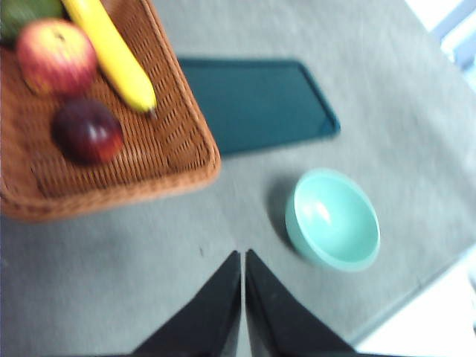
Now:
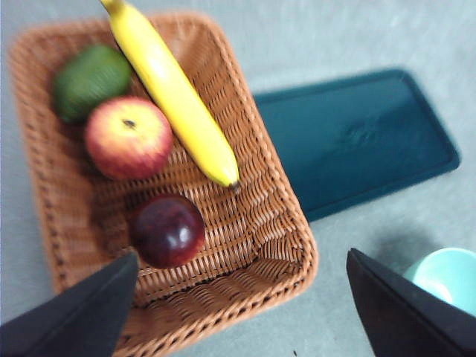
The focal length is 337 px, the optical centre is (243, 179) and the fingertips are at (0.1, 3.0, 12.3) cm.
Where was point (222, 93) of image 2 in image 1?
[145, 43]
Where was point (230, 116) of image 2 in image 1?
[152, 61]
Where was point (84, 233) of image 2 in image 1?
[9, 133]
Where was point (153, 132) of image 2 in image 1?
[80, 48]
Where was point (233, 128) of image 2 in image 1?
[154, 70]
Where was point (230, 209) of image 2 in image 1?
[148, 137]
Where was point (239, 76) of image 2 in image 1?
[160, 28]
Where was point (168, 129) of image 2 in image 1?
[94, 51]
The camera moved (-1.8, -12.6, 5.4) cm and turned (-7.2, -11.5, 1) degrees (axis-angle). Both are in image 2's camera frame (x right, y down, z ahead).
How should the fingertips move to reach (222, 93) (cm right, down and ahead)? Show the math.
In image 1: (145, 43)
Lens distortion: small
With the camera's turn undone = (145, 43) rotated by (7.2, 11.5, -1) degrees = (209, -1)
Disparity in y = -1 - 93 = -94 px
Pixels from centre = -1 - 179 = -180 px
Depth = (focal length * move down - pixels from centre * move ahead) / disparity = (337 * (-12.6) - (-180) * 5.4) / (-94) = (-4246.2 - (-972)) / (-94) = -3274.2 / (-94) = 34.8 cm
Right of the camera = (x - centre x) * depth / focal length = (222 - 243) * 34.8 / 337 = -2.2 cm
Down from the camera = (y - centre y) * depth / focal length = (93 - 179) * 34.8 / 337 = -8.9 cm
From the fingertips = (right, down, depth) - fingertips = (-2.2, -8.9, 34.8) - (0.1, 3.0, 12.3) = (-2.3, -11.9, 22.5) cm
Between the fingers? no
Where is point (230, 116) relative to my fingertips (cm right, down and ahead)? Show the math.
In image 1: (152, 61)
Lens distortion: small
With the camera's turn undone = (152, 61) rotated by (7.2, 11.5, -1) degrees = (217, 17)
Disparity in y = 17 - 116 = -99 px
Pixels from centre = 17 - 179 = -162 px
Depth = (focal length * move down - pixels from centre * move ahead) / disparity = (337 * (-12.6) - (-162) * 5.4) / (-99) = (-4246.2 - (-874.8)) / (-99) = -3371.4 / (-99) = 34.1 cm
Right of the camera = (x - centre x) * depth / focal length = (230 - 243) * 34.1 / 337 = -1.3 cm
Down from the camera = (y - centre y) * depth / focal length = (116 - 179) * 34.1 / 337 = -6.4 cm
From the fingertips = (right, down, depth) - fingertips = (-1.3, -6.4, 34.1) - (0.1, 3.0, 12.3) = (-1.4, -9.4, 21.8) cm
Between the fingers? no
